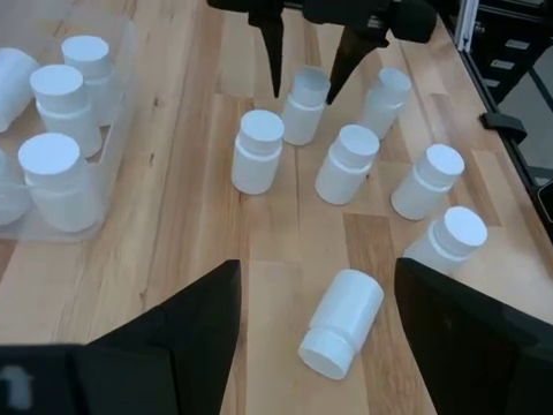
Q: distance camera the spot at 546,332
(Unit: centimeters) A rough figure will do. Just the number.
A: 6
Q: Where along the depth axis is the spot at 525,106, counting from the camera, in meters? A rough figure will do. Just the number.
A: 2.09
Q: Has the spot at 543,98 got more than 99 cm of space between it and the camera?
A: Yes.
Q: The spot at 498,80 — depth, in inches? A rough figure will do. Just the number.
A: 29
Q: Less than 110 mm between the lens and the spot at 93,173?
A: No.
